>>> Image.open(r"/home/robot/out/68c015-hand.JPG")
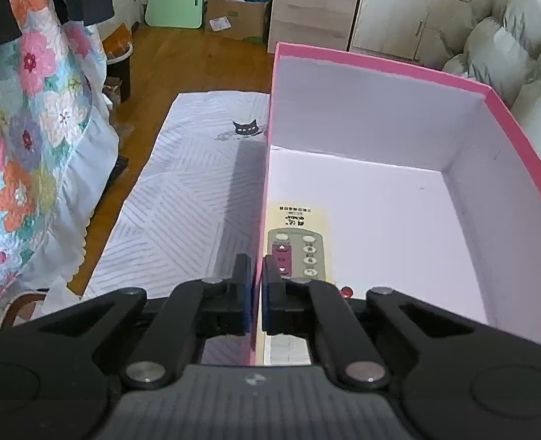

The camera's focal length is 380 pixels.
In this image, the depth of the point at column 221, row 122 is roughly 36.5 cm.
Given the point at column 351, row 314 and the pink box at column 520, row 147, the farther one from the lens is the pink box at column 520, row 147.
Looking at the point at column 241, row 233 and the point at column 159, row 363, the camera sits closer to the point at column 159, row 363.
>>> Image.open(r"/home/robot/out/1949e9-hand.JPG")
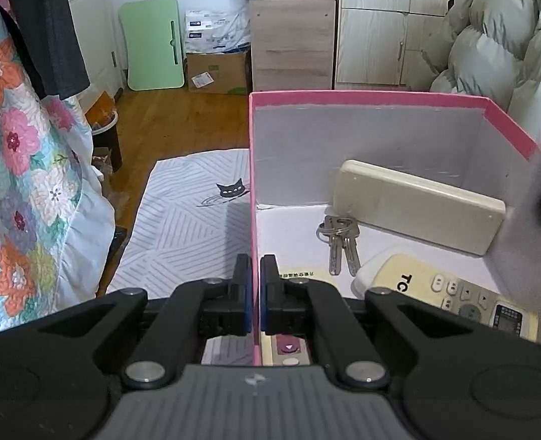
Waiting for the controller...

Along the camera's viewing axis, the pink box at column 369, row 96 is 26.1 cm out.
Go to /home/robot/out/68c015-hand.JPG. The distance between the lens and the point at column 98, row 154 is 104.9 cm.
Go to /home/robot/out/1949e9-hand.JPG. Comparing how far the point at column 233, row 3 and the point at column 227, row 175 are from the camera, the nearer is the point at column 227, row 175.
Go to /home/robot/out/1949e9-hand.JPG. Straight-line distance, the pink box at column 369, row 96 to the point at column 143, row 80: 226.0 cm.
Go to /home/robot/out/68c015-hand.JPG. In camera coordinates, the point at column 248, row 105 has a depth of 39.0 cm.
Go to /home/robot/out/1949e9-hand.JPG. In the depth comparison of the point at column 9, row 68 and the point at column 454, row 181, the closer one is the point at column 454, row 181.
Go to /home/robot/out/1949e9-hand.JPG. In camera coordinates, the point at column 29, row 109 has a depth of 77.6 cm.
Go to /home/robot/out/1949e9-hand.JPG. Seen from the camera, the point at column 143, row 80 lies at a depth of 218.7 cm.
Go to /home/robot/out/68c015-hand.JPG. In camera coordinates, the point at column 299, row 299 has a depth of 10.2 cm.
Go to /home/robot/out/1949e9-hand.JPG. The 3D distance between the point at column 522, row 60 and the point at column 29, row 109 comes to 127.8 cm.
